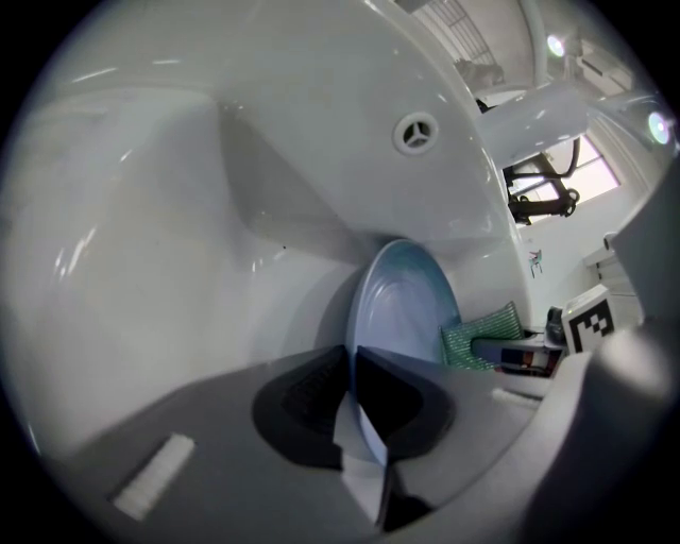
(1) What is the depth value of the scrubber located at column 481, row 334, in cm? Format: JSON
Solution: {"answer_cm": 17.5}
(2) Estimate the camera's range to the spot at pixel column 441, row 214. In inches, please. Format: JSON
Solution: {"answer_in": 5.2}
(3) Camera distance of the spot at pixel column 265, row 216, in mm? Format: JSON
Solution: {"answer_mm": 91}
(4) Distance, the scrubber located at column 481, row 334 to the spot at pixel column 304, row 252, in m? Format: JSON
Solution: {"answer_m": 0.255}
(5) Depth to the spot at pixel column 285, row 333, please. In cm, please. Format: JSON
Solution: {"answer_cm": 10.3}
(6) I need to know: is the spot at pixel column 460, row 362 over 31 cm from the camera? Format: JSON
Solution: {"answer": false}
